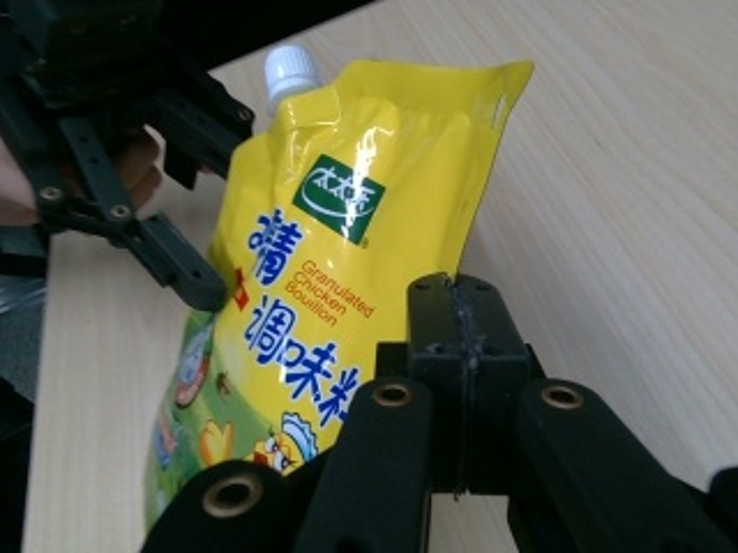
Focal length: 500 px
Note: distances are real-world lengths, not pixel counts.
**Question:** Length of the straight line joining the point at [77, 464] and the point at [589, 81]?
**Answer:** 35.8 cm.

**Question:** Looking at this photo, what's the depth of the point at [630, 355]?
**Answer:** 21.2 cm.

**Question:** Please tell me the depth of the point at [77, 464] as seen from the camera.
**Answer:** 25.9 cm.

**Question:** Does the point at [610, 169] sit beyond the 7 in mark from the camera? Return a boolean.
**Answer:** True

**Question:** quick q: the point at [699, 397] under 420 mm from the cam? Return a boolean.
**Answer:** True

